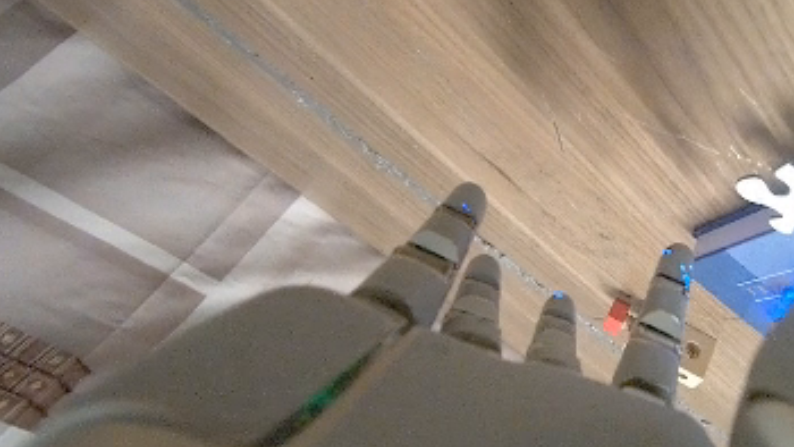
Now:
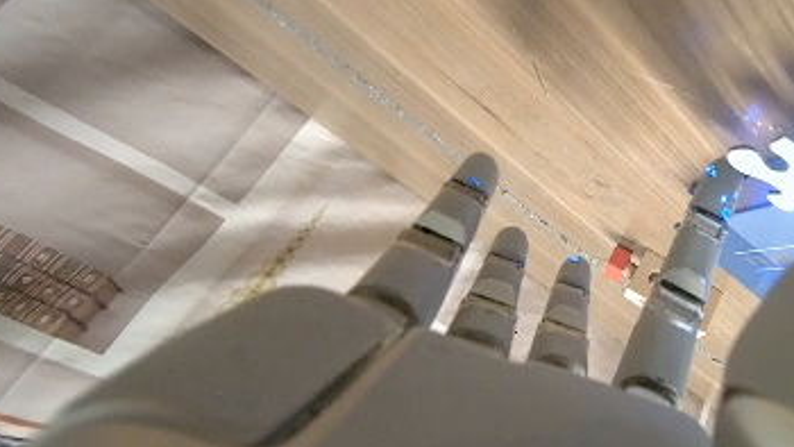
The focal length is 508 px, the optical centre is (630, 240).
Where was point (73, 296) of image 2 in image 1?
[36, 379]
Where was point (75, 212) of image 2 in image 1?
[49, 291]
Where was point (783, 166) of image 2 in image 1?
[785, 190]
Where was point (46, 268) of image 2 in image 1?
[9, 351]
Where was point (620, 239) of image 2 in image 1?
[617, 294]
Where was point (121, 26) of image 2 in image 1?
[119, 109]
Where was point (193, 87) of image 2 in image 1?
[186, 166]
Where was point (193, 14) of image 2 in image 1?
[199, 97]
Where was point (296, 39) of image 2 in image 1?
[310, 115]
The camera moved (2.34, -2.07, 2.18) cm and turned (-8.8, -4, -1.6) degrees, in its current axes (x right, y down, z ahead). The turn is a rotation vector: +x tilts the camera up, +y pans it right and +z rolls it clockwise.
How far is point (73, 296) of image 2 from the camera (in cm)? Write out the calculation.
In image 1: (36, 379)
Lens distortion: small, but non-square pixels can throw off triangulation
Depth: about 45.0 cm
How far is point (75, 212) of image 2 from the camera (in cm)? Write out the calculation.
In image 1: (49, 291)
Lens distortion: small
Corrected for the turn = (49, 291) rotated by (8.8, 4, 1.6) degrees = (125, 197)
Shift in x = 125 - 75 = 50 px
Pixels from centre = 125 - 630 = -505 px
Depth = (focal length * move right - pixels from centre * move ahead) / shift = (508 * 2.34 - (-505) * 2.18) / 50 = (1188.72 - (-1100.9)) / 50 = 2289.62 / 50 = 45.8 cm
